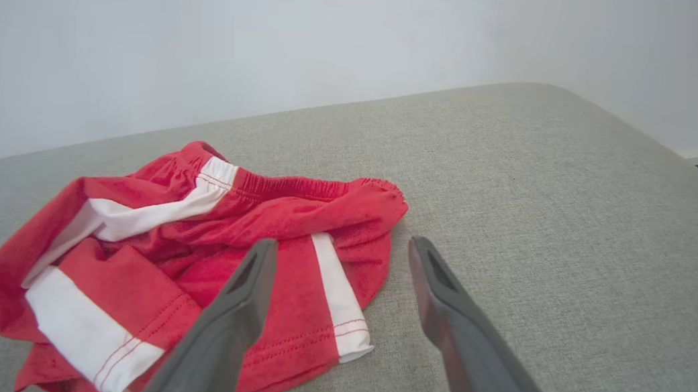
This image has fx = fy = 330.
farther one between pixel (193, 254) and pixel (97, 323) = pixel (193, 254)
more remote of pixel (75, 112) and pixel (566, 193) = pixel (75, 112)
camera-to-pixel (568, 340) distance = 16.7 centimeters
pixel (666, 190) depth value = 25.4 centimeters
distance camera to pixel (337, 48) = 59.7 centimeters
